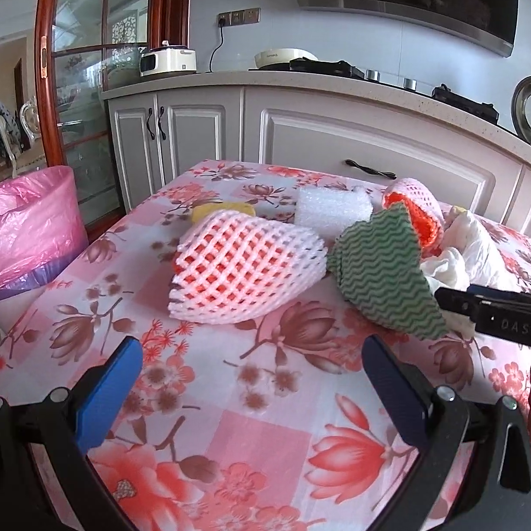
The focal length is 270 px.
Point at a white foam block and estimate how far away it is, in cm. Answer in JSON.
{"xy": [326, 210], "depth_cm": 27.2}
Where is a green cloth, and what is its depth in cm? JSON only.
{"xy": [374, 259], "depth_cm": 18.8}
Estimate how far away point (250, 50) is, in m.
1.00
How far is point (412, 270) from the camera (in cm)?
16.1
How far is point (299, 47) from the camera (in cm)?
89.1
